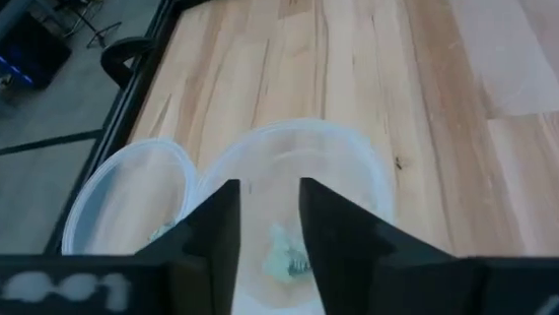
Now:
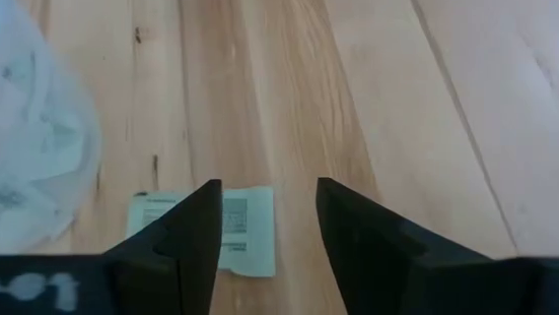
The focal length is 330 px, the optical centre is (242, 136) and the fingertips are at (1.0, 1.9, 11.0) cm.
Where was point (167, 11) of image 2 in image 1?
[422, 145]
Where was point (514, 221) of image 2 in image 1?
out of view
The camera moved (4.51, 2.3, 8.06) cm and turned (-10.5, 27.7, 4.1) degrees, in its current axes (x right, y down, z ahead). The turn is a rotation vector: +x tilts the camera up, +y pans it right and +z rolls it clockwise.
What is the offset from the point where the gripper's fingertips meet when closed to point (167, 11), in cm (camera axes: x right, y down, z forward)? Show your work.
Same point in image 1: (422, 145)
Lens distortion: small
With the camera's turn undone = (422, 145) rotated by (10.5, -27.7, -4.1) degrees = (246, 79)
Parallax in x = 246 - 167 = 79 px
Pixels from centre = 246 - 242 = 4 px
Depth = (focal length * move right - pixels from centre * move ahead) / parallax = (330 * 4.51 - 4 * 8.06) / 79 = (1488.3 - 32.24) / 79 = 1456.06 / 79 = 18.4 cm
Right of the camera = (x - centre x) * depth / focal length = (167 - 242) * 18.4 / 330 = -4.2 cm
Down from the camera = (y - centre y) * depth / focal length = (11 - 136) * 18.4 / 330 = -7.0 cm
From the fingertips = (right, down, depth) - fingertips = (-4.2, -7.0, 18.4) - (1.0, 1.9, 11.0) = (-5.2, -8.9, 7.4) cm
Would closing now pinch that exact spot? no
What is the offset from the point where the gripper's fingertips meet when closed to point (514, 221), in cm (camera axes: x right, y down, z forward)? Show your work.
Same point in image 1: out of view, so can't triangulate
Depth by eye ~ 12.6 cm
Right of the camera = (x - centre x) * depth / focal length = (514 - 242) * 12.6 / 330 = 10.4 cm
Down from the camera = (y - centre y) * depth / focal length = (221 - 136) * 12.6 / 330 = 3.2 cm
From the fingertips = (right, down, depth) - fingertips = (10.4, 3.2, 12.6) - (1.0, 1.9, 11.0) = (9.4, 1.3, 1.6) cm
Would closing now pinch that exact spot? no
